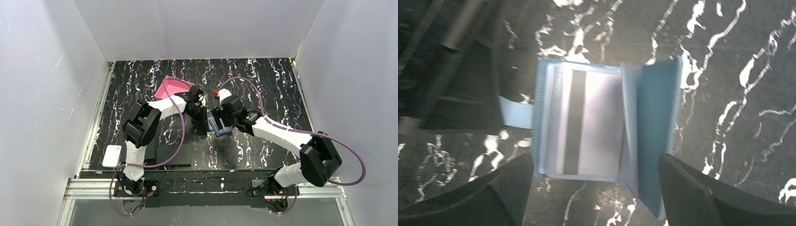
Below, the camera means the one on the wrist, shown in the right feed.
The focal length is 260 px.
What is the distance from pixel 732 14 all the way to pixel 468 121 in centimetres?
24.3

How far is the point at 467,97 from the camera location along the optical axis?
166mm

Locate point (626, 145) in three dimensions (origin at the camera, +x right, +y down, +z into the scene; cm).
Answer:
(2.6, 2.8, 22.3)

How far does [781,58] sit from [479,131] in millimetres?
277

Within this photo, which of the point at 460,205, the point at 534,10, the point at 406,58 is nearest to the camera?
the point at 460,205

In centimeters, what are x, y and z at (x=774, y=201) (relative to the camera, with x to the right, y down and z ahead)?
(17.8, 8.8, 25.1)

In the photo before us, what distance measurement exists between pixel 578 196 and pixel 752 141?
17.6cm

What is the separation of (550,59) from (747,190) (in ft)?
0.743

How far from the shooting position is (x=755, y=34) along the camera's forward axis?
24.3cm

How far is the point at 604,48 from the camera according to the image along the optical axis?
0.232m

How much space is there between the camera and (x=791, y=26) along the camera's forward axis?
9.65 inches

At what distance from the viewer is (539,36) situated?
22.8cm

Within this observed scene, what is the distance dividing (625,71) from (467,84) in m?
0.119

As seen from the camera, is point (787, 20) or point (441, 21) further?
point (787, 20)

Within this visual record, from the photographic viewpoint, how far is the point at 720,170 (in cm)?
24.6

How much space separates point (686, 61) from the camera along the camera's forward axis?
0.239 meters

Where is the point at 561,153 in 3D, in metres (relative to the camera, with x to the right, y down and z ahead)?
(-0.031, 0.035, 0.223)

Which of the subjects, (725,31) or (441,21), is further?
(725,31)

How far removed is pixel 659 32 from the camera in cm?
23.6

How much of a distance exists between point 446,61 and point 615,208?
184 millimetres

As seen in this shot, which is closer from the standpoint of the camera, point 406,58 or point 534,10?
point 406,58

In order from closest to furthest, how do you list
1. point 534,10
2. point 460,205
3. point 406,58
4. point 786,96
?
point 460,205 < point 406,58 < point 534,10 < point 786,96

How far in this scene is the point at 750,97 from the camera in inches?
9.64
